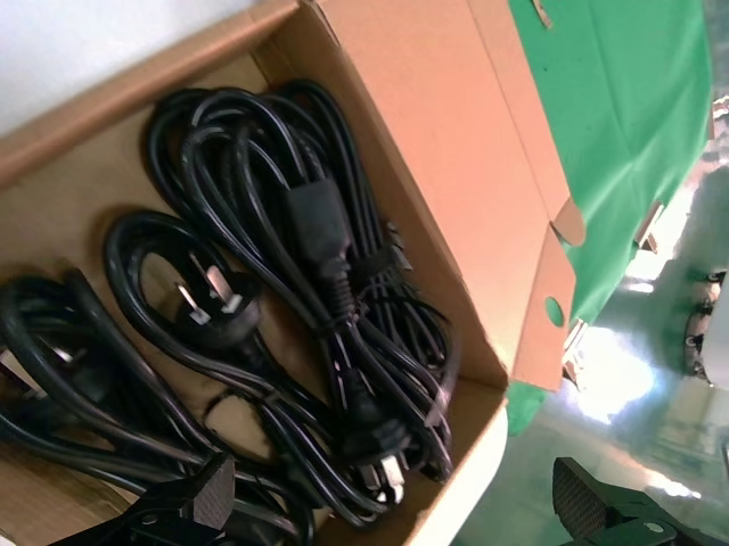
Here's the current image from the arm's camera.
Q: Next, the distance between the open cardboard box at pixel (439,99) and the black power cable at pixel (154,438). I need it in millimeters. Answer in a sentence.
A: The segment joining the open cardboard box at pixel (439,99) and the black power cable at pixel (154,438) has a length of 225 mm.
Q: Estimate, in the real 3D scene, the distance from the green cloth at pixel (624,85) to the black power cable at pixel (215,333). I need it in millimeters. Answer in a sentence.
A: The real-world distance between the green cloth at pixel (624,85) and the black power cable at pixel (215,333) is approximately 497 mm.
